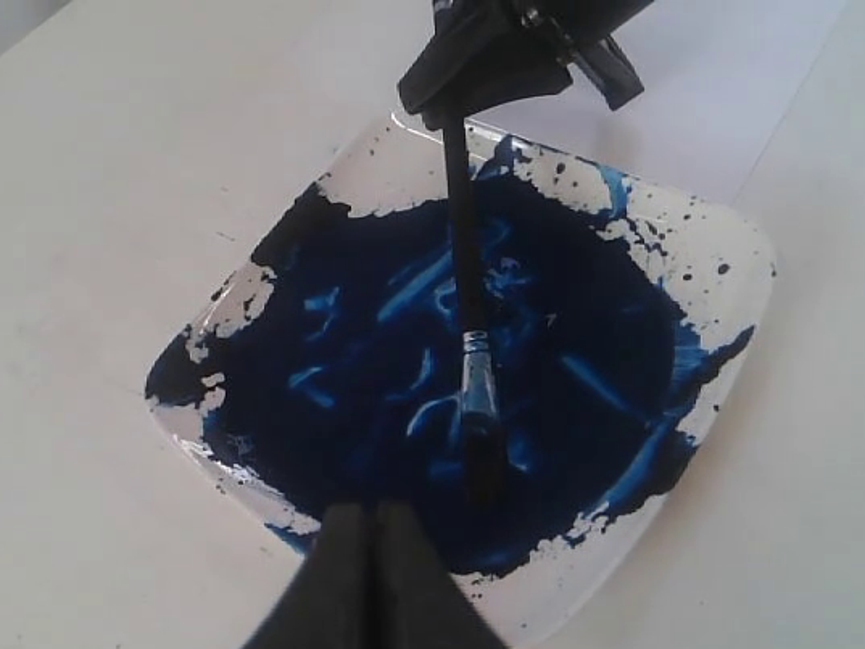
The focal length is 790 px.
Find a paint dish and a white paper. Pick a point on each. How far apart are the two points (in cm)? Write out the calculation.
Paint dish: at (308, 387), depth ≈ 38.7 cm
White paper: at (724, 65), depth ≈ 43.5 cm
Gap across the image ≈ 28.2 cm
Depth gap = 43.5 - 38.7 = 4.8 cm
Distance = sqrt(gap across the image^2 + depth gap^2) = sqrt(28.2^2 + 4.8^2) = 28.6 cm
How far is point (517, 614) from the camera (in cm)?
30.3
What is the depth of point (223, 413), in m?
0.384
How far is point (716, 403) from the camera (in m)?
0.321
